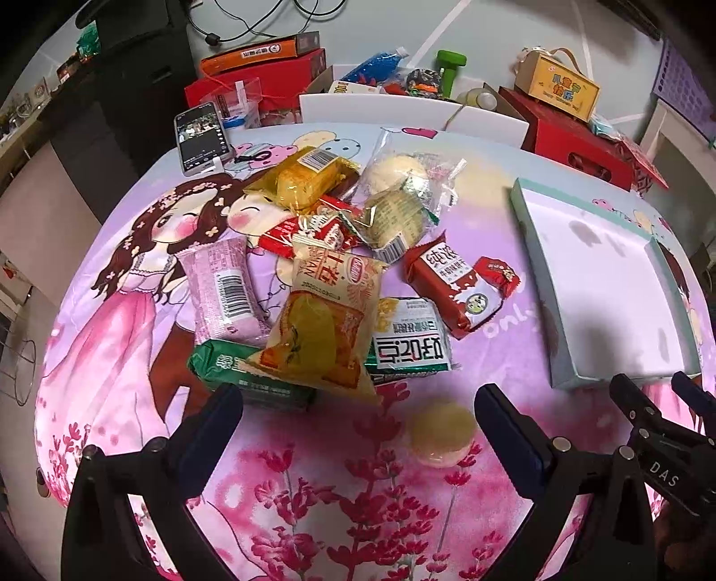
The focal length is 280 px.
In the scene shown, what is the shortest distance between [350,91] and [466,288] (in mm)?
498

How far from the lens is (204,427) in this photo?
73mm

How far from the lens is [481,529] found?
12.0 cm

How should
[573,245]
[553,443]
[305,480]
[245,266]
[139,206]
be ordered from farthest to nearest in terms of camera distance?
[139,206] → [573,245] → [245,266] → [305,480] → [553,443]

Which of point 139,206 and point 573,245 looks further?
point 139,206

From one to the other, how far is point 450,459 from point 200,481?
14.4 cm

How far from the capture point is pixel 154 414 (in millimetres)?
157

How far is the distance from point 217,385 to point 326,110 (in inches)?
17.65

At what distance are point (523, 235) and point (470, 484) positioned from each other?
0.231 m

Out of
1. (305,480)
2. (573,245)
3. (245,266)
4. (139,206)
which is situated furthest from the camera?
(139,206)

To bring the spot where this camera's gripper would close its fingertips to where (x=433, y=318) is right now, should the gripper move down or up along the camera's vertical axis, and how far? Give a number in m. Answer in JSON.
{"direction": "up", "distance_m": 0.027}

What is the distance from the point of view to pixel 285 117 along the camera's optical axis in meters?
0.489

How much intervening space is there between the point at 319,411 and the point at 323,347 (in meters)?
0.065

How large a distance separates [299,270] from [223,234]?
0.138 m

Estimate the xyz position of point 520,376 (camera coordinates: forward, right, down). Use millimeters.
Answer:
(172, 120, 51)

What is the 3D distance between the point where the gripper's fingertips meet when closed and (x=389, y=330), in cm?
4.8

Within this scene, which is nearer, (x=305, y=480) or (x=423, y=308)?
(x=305, y=480)

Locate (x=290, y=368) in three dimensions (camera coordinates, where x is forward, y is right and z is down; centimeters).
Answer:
(12.0, -3.0, 2.8)

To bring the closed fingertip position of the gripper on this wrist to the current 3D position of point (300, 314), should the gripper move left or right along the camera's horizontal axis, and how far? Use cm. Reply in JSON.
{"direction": "left", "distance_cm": 2.6}

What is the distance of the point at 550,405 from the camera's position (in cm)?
15.9

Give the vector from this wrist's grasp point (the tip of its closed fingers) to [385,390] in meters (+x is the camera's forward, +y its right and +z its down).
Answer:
(0.042, 0.019, 0.019)

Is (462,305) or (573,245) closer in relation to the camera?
(462,305)

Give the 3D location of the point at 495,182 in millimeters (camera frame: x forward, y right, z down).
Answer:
(285, 172, -156)

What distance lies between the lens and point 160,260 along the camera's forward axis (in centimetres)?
22.6

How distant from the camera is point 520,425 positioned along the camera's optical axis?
7.3 centimetres

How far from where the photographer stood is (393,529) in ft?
0.410

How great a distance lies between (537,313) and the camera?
0.197 metres
